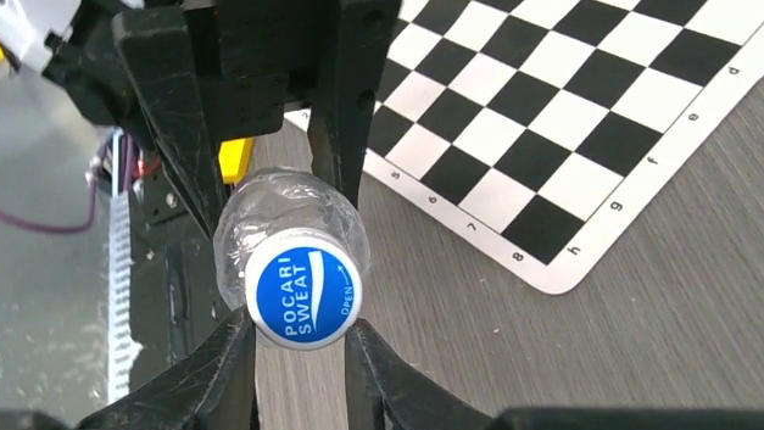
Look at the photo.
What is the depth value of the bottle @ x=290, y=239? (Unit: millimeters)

about 130 mm

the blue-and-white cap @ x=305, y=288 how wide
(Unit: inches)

about 1.2 in

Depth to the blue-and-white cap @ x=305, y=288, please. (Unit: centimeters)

about 13.2 cm

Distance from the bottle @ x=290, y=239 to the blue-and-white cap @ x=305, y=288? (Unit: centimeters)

about 1.3 cm

